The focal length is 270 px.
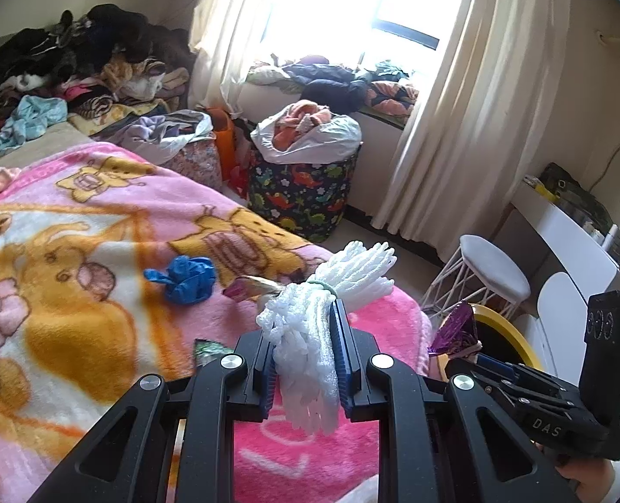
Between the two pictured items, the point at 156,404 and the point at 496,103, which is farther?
the point at 496,103

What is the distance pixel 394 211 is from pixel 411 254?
31.8 centimetres

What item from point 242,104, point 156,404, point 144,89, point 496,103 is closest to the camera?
point 156,404

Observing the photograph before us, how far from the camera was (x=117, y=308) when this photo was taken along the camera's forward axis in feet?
0.73

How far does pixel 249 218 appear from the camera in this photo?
0.43 m

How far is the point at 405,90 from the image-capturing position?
3.938 ft

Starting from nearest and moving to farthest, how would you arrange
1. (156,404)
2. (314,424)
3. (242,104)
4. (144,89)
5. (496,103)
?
(156,404)
(314,424)
(496,103)
(144,89)
(242,104)

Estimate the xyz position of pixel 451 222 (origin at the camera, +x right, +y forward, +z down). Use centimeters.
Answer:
(77.5, 131.7, -15.6)

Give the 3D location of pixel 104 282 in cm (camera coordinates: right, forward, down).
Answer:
(-24.1, 24.6, 3.7)

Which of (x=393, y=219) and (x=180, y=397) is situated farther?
(x=393, y=219)

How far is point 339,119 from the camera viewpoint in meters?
1.12

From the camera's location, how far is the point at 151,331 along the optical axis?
22.1cm

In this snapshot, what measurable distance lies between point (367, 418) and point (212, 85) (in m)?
1.76

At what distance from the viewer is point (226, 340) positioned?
25.5cm

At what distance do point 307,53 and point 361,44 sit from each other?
474 mm

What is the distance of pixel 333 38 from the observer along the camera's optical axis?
1.69 metres

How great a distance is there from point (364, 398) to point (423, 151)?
1.32 meters

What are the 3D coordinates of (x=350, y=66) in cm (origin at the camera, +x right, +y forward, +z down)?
(26.1, 138.0, -116.8)

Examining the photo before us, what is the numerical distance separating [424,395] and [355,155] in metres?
1.25

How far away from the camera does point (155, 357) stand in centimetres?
20.0

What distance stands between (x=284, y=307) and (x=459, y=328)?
14.5 centimetres

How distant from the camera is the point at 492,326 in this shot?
384 mm
